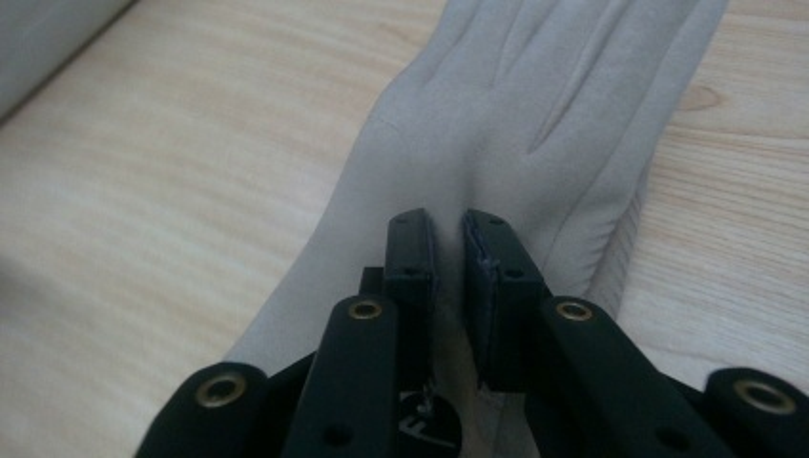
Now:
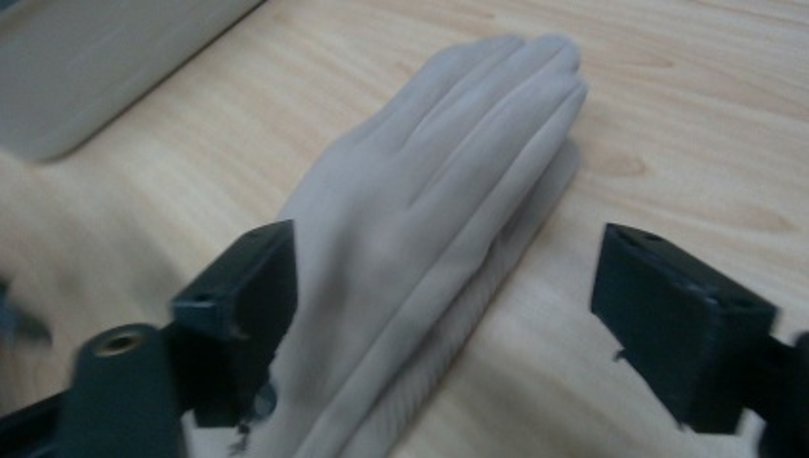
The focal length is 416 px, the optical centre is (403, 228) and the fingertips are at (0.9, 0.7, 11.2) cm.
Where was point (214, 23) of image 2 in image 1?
[103, 5]
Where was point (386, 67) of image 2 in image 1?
[366, 31]
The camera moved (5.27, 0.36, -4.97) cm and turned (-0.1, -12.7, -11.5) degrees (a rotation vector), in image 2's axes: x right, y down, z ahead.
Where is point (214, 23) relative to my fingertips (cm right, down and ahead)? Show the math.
Same point in image 1: (103, 5)
Lens distortion: small
With the camera's turn undone = (103, 5) rotated by (0.1, 12.7, 11.5) degrees = (268, -13)
Parallax in x = 268 − 214 = 54 px
Pixels from centre = 268 − 403 = -135 px
Depth = (focal length × move right − pixels from centre × move ahead) / parallax = (416 × 5.27 − (-135) × (-4.97)) / 54 = (2192.32 − 670.95) / 54 = 1521.37 / 54 = 28.2 cm
Right of the camera ≈ -12.9 cm
Down from the camera ≈ -14.0 cm
From the fingertips = (right, down, depth) − fingertips = (-12.9, -14.0, 28.2) − (0.9, 0.7, 11.2) = (-13.8, -14.7, 17.0) cm
Is that point where the fingertips would close? no
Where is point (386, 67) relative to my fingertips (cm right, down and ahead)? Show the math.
Same point in image 1: (366, 31)
Lens distortion: small
With the camera's turn undone = (366, 31) rotated by (0.1, 12.7, 11.5) degrees = (499, 33)
Parallax in x = 499 − 386 = 113 px
Pixels from centre = 499 − 403 = 96 px
Depth = (focal length × move right − pixels from centre × move ahead) / parallax = (416 × 5.27 − 96 × (-4.97)) / 113 = (2192.32 − (-477.12)) / 113 = 2669.44 / 113 = 23.6 cm
Right of the camera = (x − centre x) × depth / focal length = (386 − 403) × 23.6 / 416 = -1.0 cm
Down from the camera = (y − centre y) × depth / focal length = (67 − 228) × 23.6 / 416 = -9.1 cm
From the fingertips = (right, down, depth) − fingertips = (-1.0, -9.1, 23.6) − (0.9, 0.7, 11.2) = (-1.9, -9.8, 12.4) cm
Is that point where the fingertips would close? no
